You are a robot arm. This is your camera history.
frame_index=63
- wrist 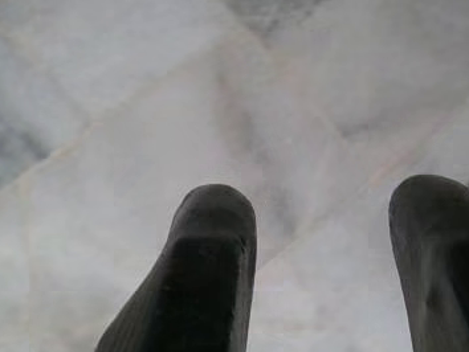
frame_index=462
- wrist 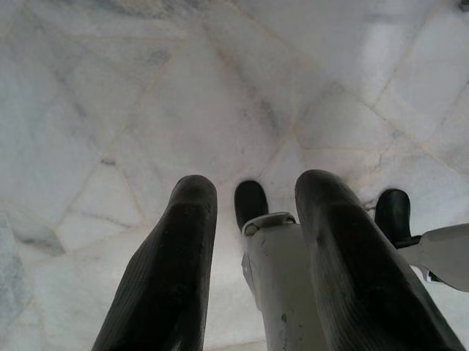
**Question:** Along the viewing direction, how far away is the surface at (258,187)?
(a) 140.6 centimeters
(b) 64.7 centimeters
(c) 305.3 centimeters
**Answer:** b

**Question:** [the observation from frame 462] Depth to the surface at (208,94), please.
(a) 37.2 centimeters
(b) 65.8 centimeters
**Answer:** b

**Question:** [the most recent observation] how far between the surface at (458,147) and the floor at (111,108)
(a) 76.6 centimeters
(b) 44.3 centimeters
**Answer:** a

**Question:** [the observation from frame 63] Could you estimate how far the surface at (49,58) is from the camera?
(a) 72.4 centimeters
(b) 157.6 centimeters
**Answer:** a

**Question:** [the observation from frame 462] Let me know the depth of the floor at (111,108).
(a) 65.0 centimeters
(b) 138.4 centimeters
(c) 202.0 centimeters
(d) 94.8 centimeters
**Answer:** a

